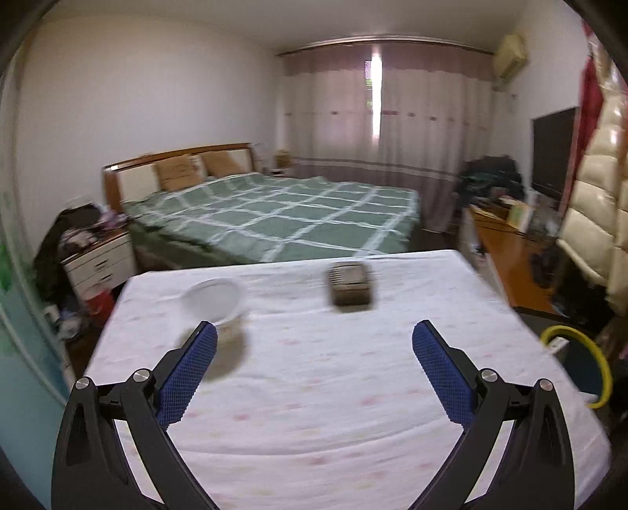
quick check: the white cup or the small brown box closer to cam?
=> the white cup
Find which of the white dotted cloth and the green checked bed lies farther from the camera.
=> the green checked bed
In this image, is the small brown box narrower than 20 cm?
=> yes
How far do you reckon the white cup near column 212, row 302 is from the green checked bed near column 283, row 212? Round it.
=> ~119 cm
How long would a straight line from the white dotted cloth near column 334, row 392 to the small brown box near column 350, row 285 be? Round it.
=> ~16 cm
